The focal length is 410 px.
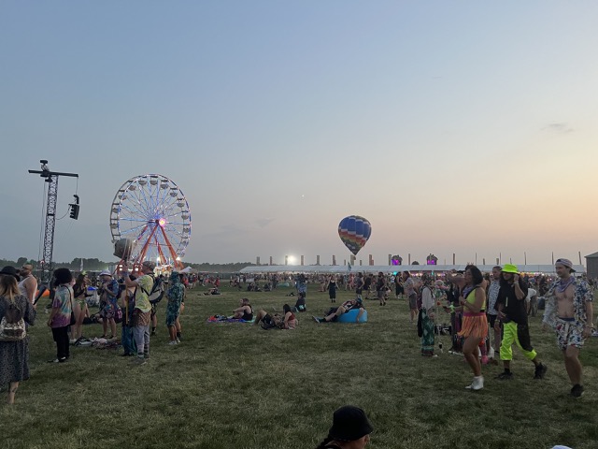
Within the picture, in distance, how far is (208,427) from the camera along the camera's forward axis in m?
4.85

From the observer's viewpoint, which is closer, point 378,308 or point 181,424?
point 181,424

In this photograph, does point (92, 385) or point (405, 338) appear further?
point (405, 338)

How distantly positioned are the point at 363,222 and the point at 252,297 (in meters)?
28.1

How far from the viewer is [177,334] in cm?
1088

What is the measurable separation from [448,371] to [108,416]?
5.77m

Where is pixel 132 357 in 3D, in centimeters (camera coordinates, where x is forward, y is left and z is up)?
(872, 357, -285)

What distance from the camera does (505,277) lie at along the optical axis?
24.7ft

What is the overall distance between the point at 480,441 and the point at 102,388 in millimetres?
5517

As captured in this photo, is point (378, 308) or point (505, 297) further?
point (378, 308)

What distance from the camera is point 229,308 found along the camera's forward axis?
19.8 m

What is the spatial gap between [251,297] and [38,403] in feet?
72.2

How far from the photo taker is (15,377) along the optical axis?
5.65m

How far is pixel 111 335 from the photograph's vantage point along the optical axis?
11406mm

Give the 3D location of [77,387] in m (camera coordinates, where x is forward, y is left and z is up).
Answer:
(6.54, 3.56, -2.62)

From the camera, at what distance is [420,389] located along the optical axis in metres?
6.50

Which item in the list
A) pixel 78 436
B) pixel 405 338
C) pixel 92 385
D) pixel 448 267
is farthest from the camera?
pixel 448 267

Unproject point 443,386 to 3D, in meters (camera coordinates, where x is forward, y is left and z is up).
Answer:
(6.65, -2.36, -2.65)

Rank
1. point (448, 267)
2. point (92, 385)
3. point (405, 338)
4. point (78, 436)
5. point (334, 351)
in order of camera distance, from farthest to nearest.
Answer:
point (448, 267)
point (405, 338)
point (334, 351)
point (92, 385)
point (78, 436)

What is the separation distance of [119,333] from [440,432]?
10.1 meters

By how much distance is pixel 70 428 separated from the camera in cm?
486

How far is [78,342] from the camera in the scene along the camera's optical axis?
10188 millimetres

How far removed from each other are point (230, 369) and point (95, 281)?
28.6 metres
